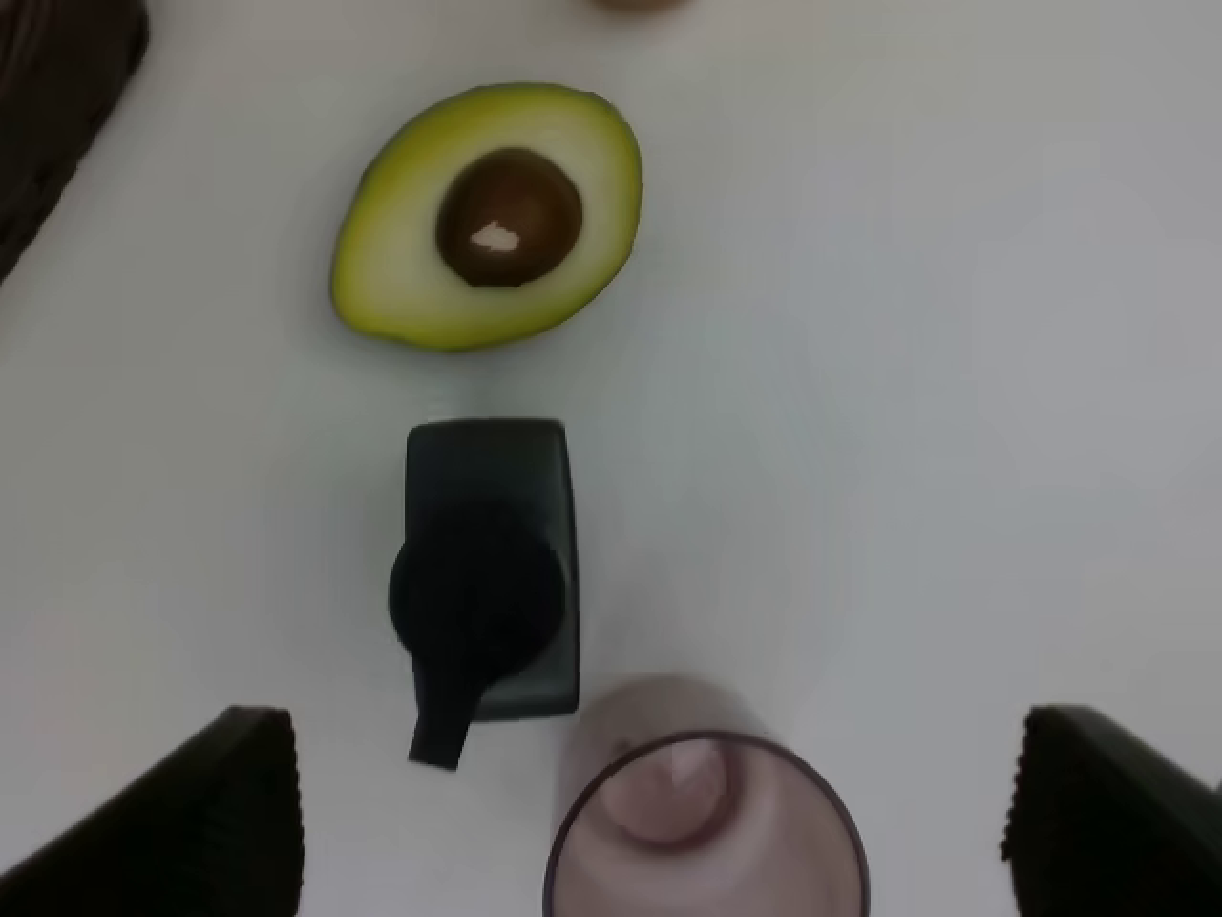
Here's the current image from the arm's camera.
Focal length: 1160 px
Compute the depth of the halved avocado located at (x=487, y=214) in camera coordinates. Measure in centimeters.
29.0
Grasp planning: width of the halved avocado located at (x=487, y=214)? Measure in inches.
2.9
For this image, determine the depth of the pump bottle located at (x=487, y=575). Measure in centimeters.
20.0
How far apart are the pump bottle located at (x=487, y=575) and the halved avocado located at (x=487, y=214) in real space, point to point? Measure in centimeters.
12.1
